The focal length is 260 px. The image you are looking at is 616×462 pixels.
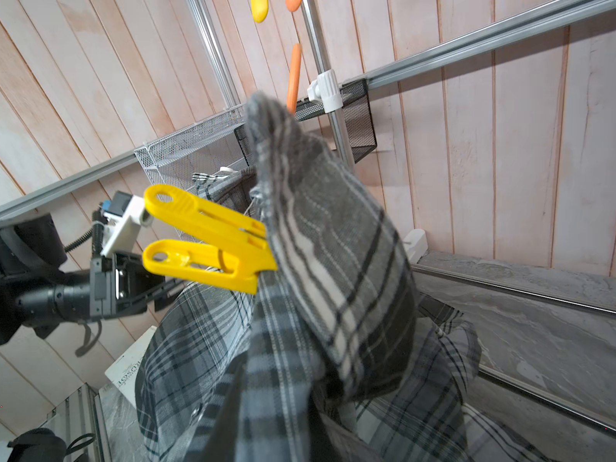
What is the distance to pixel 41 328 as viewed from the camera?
9.95 inches

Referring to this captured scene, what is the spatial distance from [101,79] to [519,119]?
0.879 metres

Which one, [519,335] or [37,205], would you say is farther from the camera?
[37,205]

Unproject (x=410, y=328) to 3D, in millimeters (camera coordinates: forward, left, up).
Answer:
(86, -31, -28)

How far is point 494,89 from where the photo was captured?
18.25 inches

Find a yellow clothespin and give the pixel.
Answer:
(210, 243)

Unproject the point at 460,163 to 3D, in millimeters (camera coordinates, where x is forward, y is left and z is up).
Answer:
(547, -287, 123)

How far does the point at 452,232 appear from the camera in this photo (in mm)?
623

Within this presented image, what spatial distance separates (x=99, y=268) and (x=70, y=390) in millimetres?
625

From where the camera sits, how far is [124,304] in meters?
0.243

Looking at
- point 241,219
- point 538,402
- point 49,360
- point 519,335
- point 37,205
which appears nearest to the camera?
point 241,219

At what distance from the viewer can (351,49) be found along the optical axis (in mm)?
570

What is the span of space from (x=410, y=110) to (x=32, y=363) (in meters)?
0.998

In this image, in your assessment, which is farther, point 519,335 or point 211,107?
point 211,107

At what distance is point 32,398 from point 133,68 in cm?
81.1

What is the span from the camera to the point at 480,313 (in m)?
0.480

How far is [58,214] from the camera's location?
52.9 centimetres

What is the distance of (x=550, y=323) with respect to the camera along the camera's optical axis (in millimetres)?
435
